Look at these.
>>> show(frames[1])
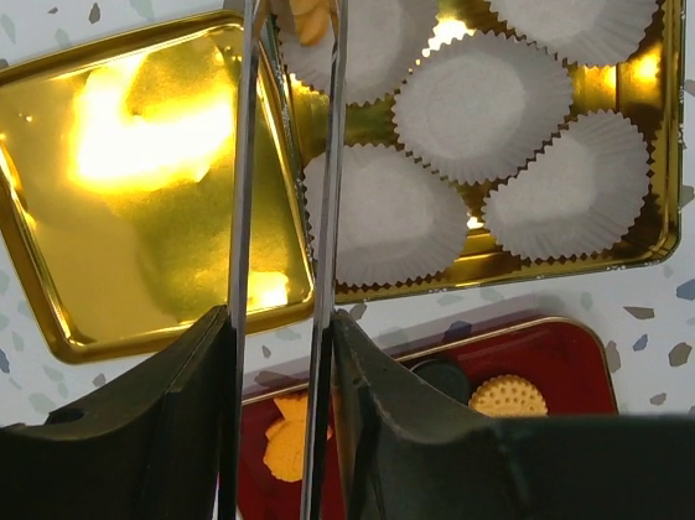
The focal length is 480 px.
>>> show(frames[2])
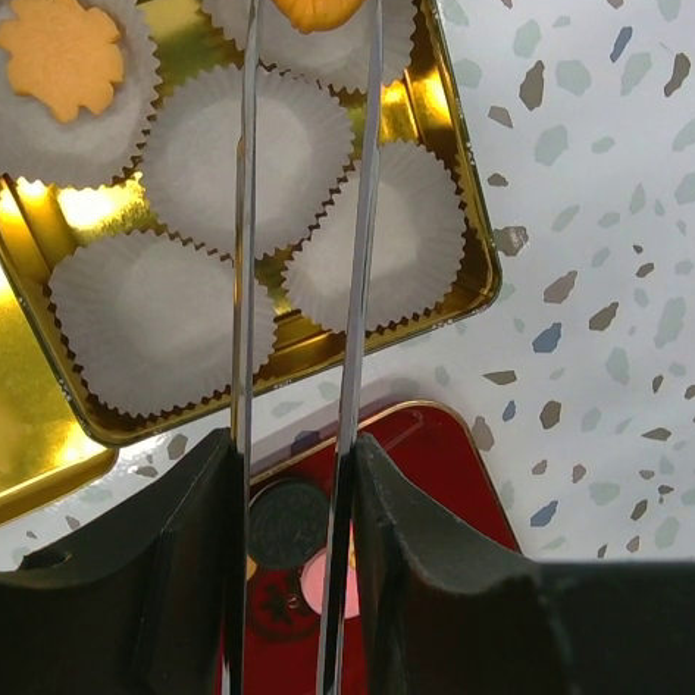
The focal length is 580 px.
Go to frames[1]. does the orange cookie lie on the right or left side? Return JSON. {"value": "right"}
